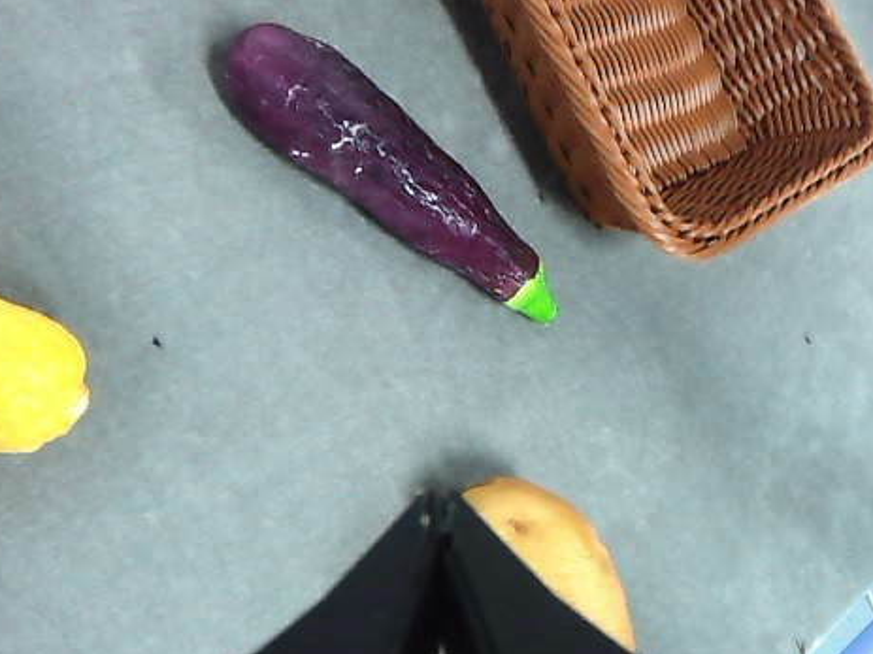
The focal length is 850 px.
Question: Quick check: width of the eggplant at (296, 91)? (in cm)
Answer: Something like 3.7 cm.

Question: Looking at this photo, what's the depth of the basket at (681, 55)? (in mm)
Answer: 463 mm or so.

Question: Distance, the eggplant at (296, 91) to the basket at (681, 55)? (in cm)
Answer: They're about 24.6 cm apart.

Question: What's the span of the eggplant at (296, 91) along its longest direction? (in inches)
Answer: Probably 6.4 in.

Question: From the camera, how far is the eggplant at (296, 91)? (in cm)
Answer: That's 31.1 cm.

